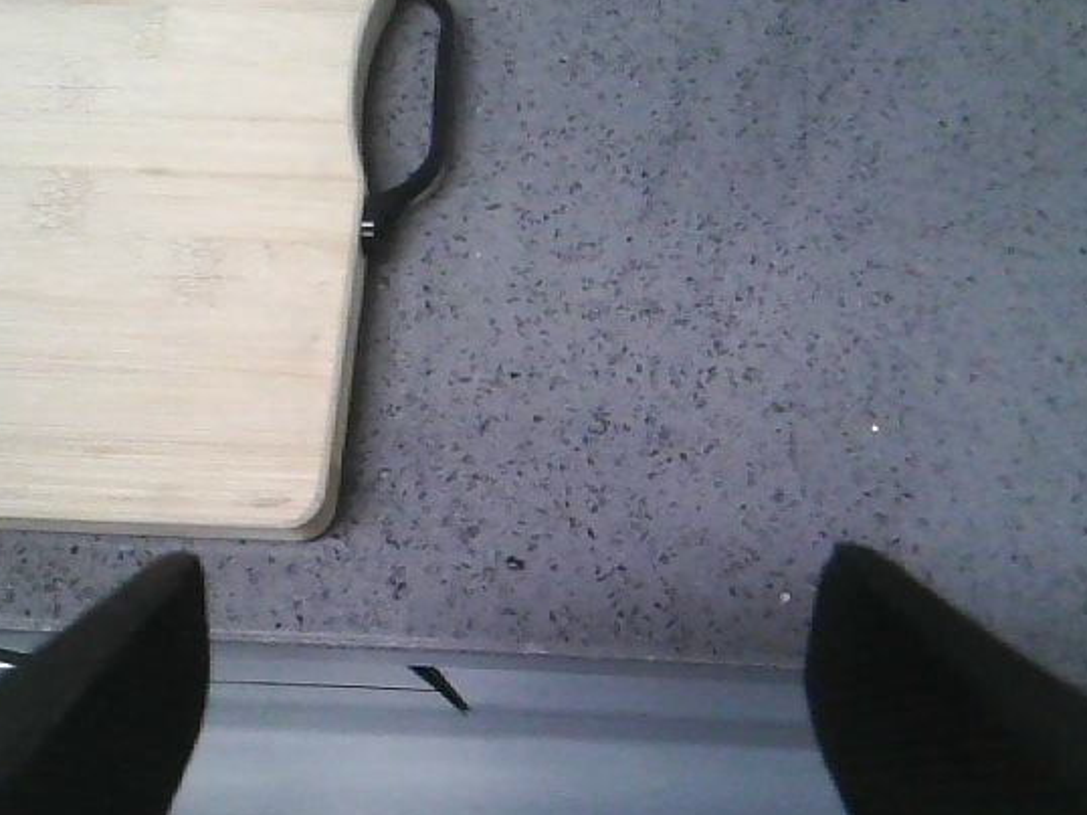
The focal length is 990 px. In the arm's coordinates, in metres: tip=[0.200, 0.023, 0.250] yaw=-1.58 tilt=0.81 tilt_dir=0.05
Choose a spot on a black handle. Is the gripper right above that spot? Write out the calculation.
Black handle: at (384, 205)
Spot straight below the gripper: (566, 725)
Offset right in the picture ≈ -0.044 m
Offset up in the picture ≈ 0.138 m
Picture right, in the arm's axes = (cos(yaw), sin(yaw)) = (cos(-1.58), sin(-1.58)) = (-0.009, -1.000)
Picture up, in the arm's axes = (-sin(yaw), cos(yaw)) = (1.000, -0.009)
Move = offset right × picture right + offset up × picture up = -0.044 × (-0.009, -1.000) + 0.138 × (1.000, -0.009) = (0.138, 0.043) m
Target = tip + move = (0.200, 0.023) + (0.138, 0.043) = (0.338, 0.066) m
Distance to move = √(0.138² + 0.043²) = 0.145 m
Lined up (within 0.02 m)? 0.145 ≥ 0.02, so no
